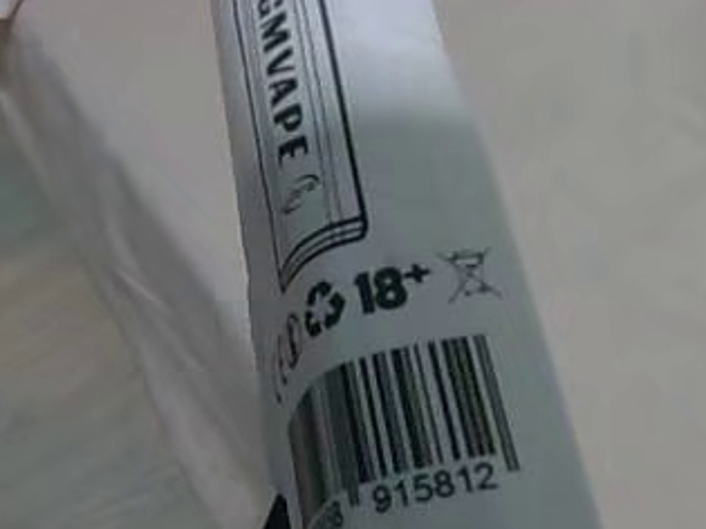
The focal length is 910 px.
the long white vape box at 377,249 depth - 3 inches
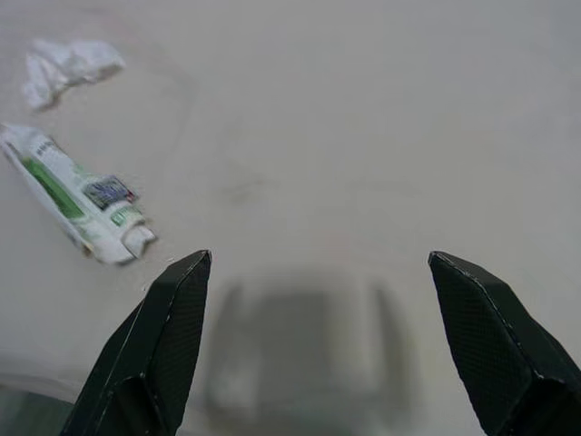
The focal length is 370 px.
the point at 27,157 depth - 8 inches
